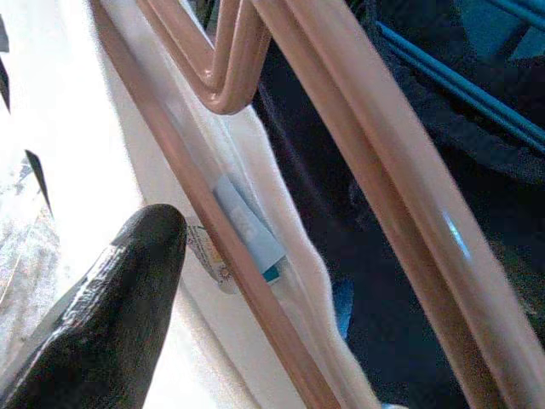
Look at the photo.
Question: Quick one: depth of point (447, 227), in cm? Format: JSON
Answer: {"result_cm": 5.9}

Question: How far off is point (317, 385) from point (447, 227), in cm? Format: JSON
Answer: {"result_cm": 6.9}

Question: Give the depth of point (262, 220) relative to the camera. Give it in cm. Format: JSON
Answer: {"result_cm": 11.6}

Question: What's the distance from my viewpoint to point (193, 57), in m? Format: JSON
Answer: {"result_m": 0.088}

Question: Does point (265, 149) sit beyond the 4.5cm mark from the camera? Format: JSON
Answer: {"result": true}

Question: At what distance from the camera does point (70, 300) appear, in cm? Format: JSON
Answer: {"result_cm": 6.2}

